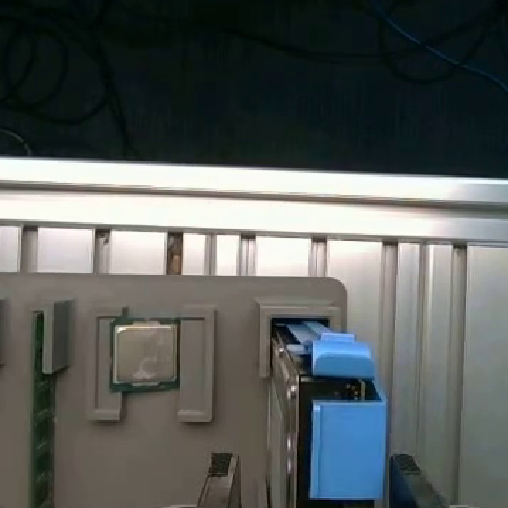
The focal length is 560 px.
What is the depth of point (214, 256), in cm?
30.9
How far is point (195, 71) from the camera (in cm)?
114.7
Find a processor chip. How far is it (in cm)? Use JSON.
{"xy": [145, 344], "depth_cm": 28.9}
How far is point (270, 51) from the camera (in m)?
1.155
